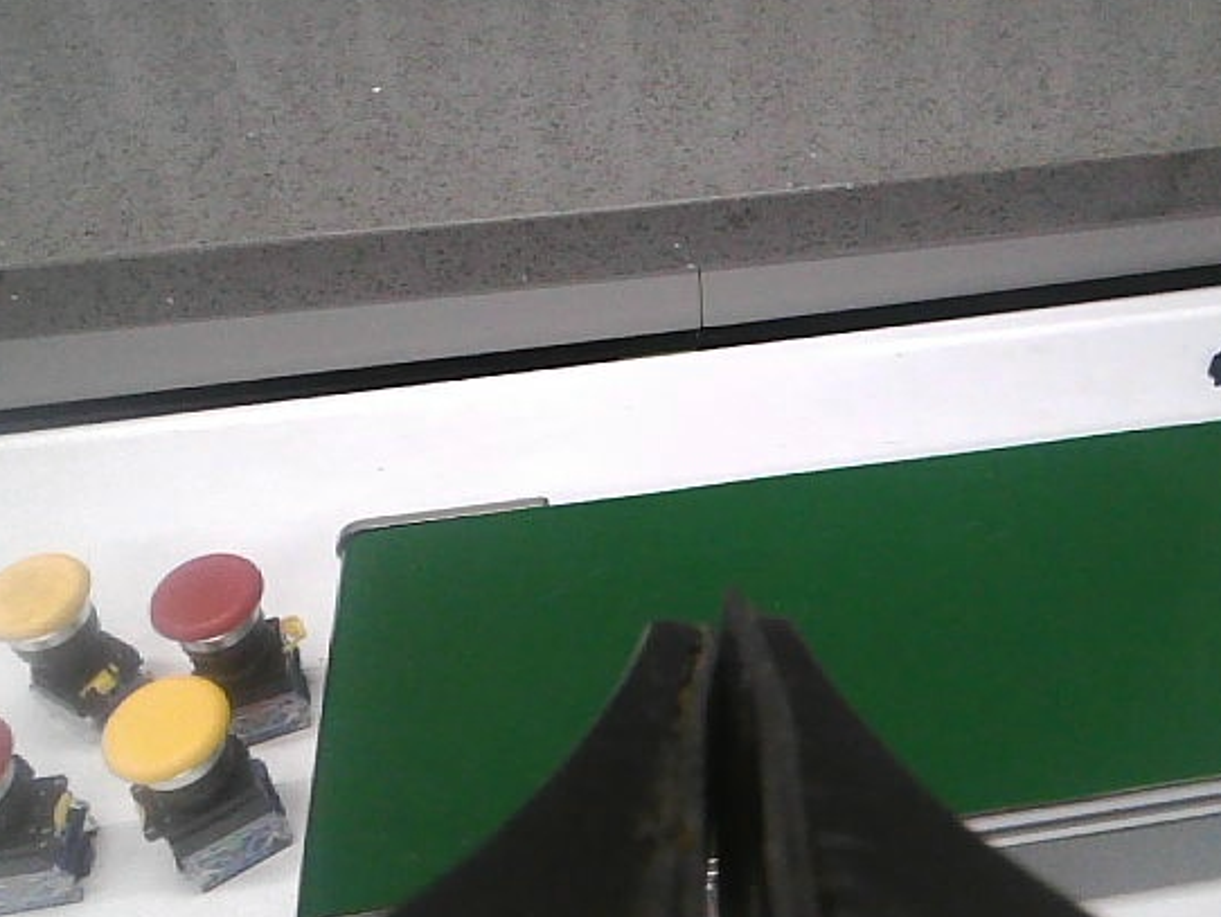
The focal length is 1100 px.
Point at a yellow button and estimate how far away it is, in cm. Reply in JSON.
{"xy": [41, 591], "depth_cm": 39.5}
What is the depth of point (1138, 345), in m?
0.597
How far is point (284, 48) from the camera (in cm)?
67.0
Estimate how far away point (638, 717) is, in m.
0.092
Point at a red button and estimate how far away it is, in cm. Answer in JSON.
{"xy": [210, 591], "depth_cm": 39.4}
